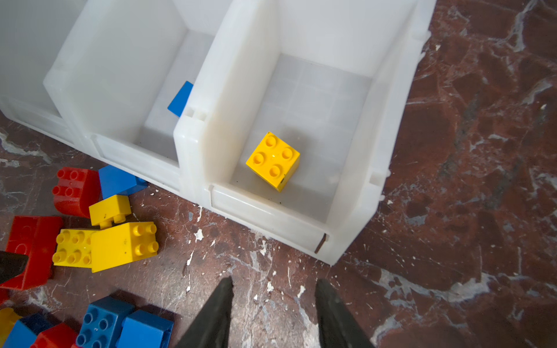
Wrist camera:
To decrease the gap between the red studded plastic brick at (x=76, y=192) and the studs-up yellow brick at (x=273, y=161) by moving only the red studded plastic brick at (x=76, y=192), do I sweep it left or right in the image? Right
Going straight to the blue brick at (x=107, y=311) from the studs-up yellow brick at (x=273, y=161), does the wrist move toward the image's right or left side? Left
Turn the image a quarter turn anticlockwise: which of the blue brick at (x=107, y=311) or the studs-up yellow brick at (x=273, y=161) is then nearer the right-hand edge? The blue brick
